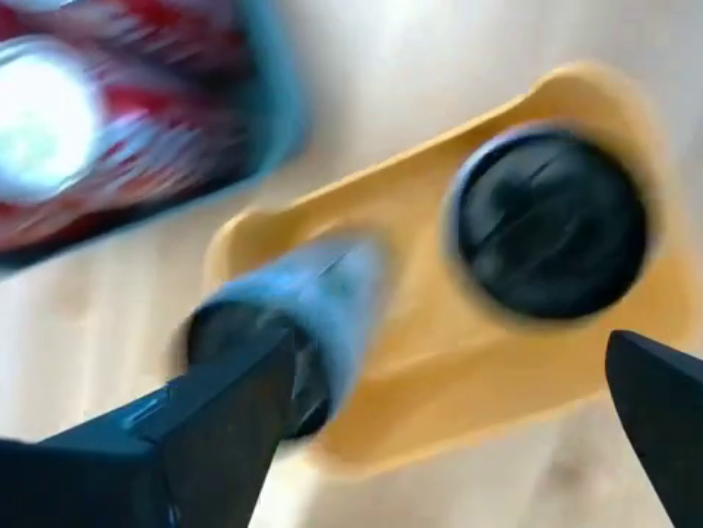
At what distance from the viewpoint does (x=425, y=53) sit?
265 millimetres

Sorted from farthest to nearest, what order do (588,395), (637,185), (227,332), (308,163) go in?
1. (308,163)
2. (588,395)
3. (227,332)
4. (637,185)

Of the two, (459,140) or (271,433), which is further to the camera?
(459,140)

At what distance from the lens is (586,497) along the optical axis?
11.85 inches

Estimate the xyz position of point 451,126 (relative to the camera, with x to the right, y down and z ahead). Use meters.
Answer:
(0.058, -0.079, 0.270)

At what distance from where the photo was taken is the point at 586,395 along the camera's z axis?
0.216 metres

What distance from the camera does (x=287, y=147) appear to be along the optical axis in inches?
11.19

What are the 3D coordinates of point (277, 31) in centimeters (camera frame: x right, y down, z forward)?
(-4.2, -13.3, 27.6)

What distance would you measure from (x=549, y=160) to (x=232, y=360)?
0.091 meters

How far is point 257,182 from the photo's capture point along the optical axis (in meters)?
0.300

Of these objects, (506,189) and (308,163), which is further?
(308,163)

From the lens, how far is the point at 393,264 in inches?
11.54

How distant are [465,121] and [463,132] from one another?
0.082 feet

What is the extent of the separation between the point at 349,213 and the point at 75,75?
154 millimetres

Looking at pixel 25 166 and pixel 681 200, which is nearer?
pixel 25 166

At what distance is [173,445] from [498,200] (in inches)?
3.80

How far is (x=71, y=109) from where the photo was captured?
0.178 meters

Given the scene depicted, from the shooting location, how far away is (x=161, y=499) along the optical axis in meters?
0.062

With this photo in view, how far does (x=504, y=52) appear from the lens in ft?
0.840

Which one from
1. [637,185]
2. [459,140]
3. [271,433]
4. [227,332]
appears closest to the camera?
[271,433]

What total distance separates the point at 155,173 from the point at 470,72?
6.82 inches

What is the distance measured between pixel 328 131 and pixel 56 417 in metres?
0.295

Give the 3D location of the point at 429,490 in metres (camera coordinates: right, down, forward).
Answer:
(0.055, 0.157, 0.323)
